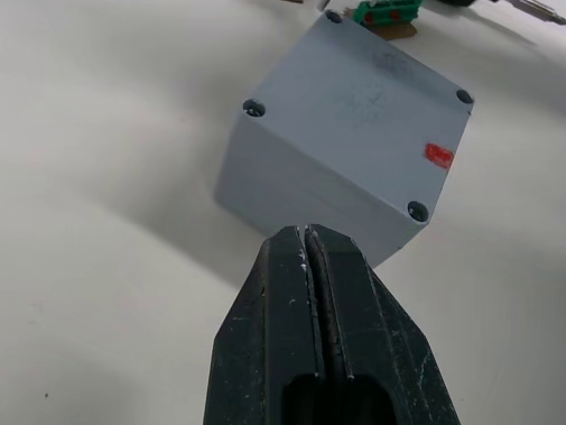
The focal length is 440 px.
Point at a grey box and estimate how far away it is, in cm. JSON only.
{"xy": [345, 138], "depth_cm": 14.5}
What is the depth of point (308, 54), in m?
0.16
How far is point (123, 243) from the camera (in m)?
0.16
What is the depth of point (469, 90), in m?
0.27
